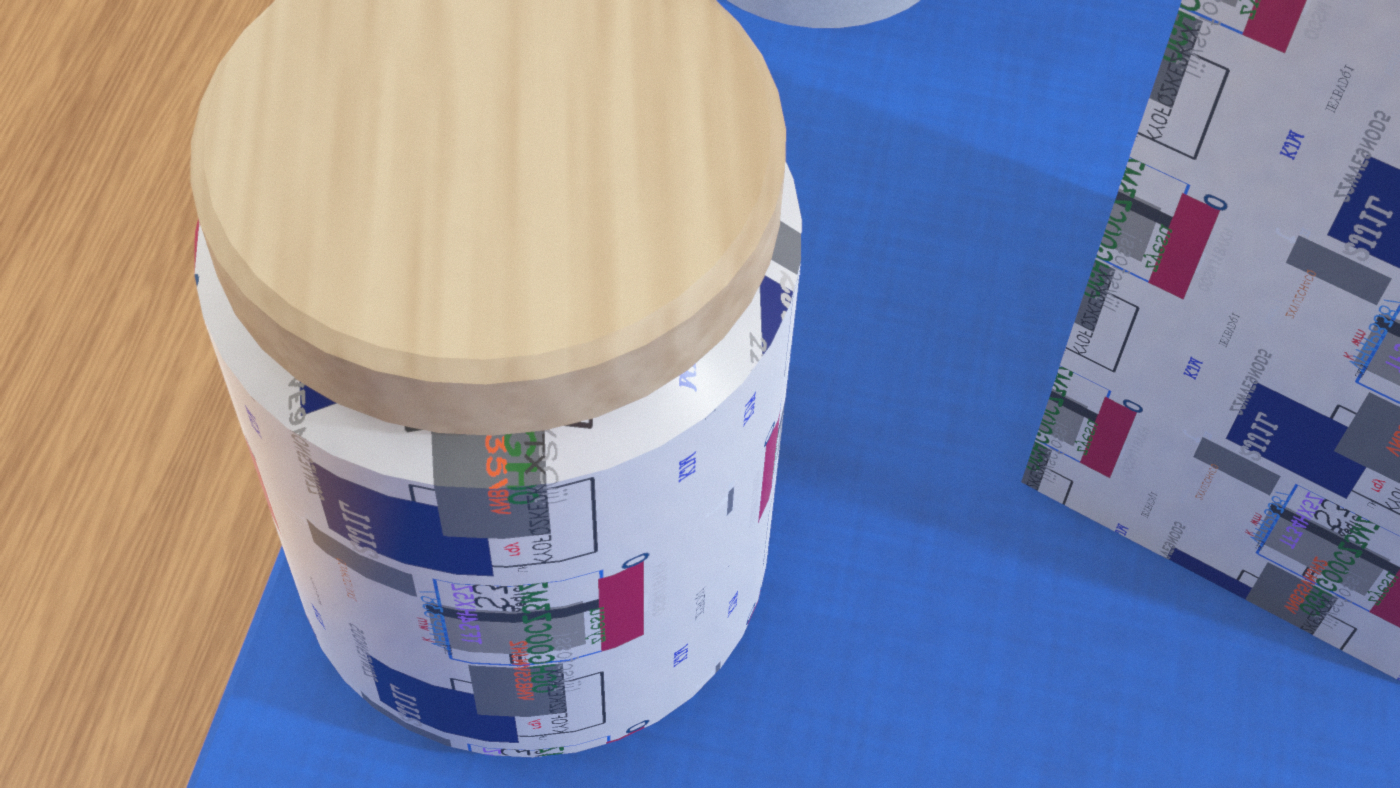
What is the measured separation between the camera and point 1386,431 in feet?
0.882

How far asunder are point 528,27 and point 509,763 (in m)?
0.123

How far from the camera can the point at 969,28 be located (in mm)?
390

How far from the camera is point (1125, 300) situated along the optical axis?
0.915 ft

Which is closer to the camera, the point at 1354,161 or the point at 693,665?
the point at 1354,161

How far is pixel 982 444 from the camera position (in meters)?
0.336

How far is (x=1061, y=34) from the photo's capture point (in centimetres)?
39.0

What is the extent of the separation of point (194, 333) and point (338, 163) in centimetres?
103.4

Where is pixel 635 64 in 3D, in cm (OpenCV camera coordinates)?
(-0.8, -4.1, 23.5)

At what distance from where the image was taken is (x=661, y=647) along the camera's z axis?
0.910ft

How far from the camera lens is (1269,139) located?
0.240 m

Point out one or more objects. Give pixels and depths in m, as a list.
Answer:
- jar [506,345]: 0.211 m

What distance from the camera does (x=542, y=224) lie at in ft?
0.724

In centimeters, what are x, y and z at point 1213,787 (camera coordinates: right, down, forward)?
(8.2, 6.3, 30.2)

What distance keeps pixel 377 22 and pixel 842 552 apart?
5.15 inches

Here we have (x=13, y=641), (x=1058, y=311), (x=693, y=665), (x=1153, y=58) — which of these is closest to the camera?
(x=693, y=665)

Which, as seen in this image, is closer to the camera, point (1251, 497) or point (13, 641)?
point (1251, 497)

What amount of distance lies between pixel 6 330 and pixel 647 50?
3.530 ft
